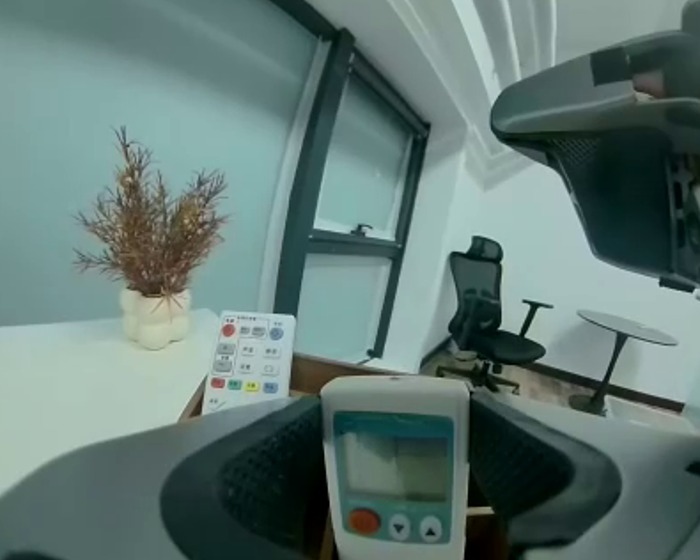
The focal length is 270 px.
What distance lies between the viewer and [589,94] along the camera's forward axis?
0.072 m

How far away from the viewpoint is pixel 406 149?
1641 millimetres

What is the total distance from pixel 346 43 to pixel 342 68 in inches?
4.46

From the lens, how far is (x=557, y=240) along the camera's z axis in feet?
6.614

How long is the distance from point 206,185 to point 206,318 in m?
0.282

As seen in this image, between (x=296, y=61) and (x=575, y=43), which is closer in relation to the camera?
(x=296, y=61)

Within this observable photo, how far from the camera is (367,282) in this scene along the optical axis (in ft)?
5.626

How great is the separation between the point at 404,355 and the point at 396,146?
1.430 m

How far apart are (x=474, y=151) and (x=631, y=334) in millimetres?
1769

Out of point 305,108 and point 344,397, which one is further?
point 305,108

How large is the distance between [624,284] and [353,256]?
8.121ft

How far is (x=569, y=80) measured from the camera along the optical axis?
3.13 inches

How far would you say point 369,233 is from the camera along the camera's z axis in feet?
5.090

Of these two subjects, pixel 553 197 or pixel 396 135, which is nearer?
pixel 396 135

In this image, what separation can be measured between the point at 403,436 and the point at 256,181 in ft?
3.273

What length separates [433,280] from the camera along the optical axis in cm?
171.4

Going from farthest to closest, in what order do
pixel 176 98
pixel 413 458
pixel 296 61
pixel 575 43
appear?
pixel 575 43, pixel 296 61, pixel 176 98, pixel 413 458

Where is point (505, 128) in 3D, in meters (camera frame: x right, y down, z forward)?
(0.083, -0.083, 0.117)

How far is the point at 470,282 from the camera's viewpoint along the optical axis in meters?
1.904

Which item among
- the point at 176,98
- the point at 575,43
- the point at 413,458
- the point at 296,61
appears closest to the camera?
the point at 413,458

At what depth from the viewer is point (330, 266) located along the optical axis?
1.371 meters

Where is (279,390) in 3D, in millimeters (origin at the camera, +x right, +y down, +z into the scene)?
(-42, 64, 152)

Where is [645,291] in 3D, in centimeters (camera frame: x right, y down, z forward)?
(267.5, 16.0, 158.2)
